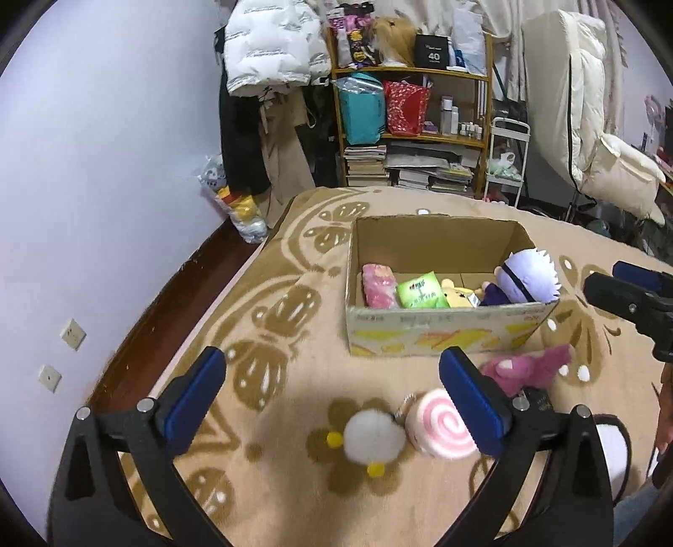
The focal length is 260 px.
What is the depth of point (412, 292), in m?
0.304
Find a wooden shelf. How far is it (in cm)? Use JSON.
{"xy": [449, 139], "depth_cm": 98.0}
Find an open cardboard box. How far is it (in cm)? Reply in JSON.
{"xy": [442, 333], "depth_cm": 25.7}
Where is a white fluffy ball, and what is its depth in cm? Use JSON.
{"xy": [372, 438], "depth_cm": 20.5}
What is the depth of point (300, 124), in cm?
103.2
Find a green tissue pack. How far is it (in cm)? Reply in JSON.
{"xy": [421, 292], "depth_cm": 30.0}
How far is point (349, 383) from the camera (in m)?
0.293
